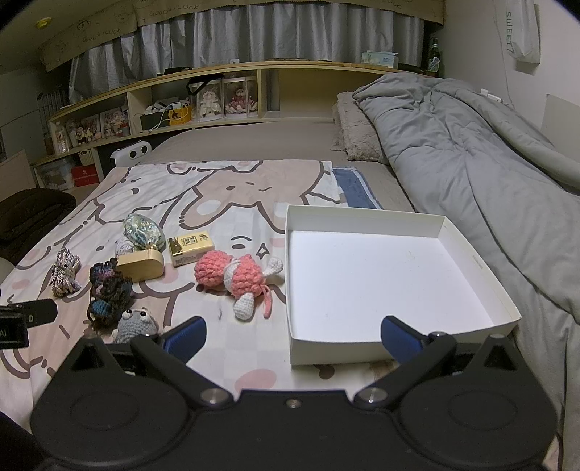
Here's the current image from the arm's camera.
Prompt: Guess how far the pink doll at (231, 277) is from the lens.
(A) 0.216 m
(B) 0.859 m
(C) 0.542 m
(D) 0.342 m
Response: (D)

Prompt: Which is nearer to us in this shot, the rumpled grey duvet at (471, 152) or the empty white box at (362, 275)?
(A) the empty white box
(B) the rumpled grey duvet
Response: (A)

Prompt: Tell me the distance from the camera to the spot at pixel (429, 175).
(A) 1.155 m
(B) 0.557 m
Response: (B)

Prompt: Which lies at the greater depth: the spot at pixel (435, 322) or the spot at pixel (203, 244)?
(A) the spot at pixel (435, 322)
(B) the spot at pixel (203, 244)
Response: (B)

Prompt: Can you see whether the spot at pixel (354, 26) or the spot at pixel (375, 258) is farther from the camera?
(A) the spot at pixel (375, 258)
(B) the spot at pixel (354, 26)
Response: (B)

